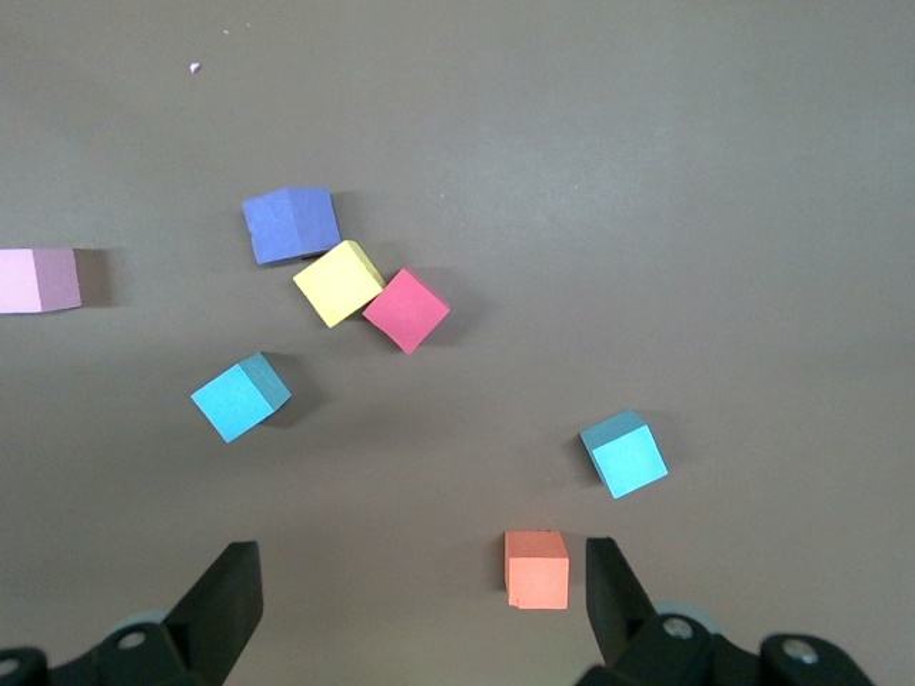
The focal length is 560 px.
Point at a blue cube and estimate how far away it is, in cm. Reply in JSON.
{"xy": [290, 220], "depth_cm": 49.9}
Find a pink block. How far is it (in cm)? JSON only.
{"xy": [408, 310], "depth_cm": 53.0}
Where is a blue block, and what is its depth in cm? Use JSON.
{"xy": [246, 393], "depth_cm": 53.1}
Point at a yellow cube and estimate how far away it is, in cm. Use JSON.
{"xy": [340, 282], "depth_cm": 52.0}
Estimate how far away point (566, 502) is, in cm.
62.1
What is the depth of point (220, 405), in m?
0.532
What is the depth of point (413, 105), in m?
0.548
